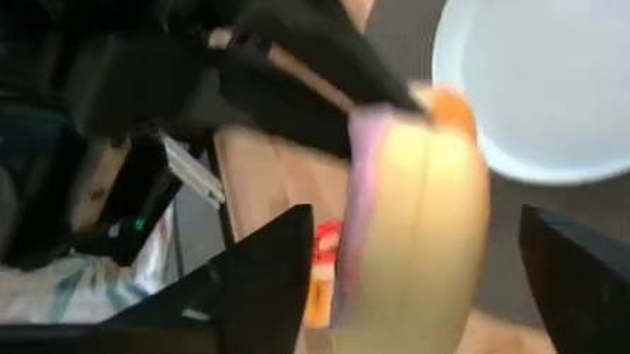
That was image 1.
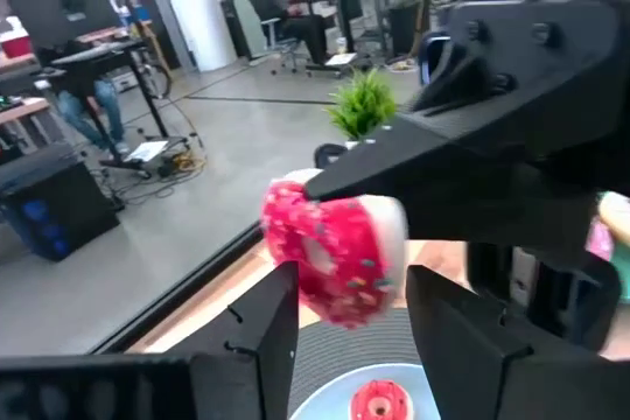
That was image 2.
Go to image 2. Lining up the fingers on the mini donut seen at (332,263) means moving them one centimetre to the left and one centimetre up.
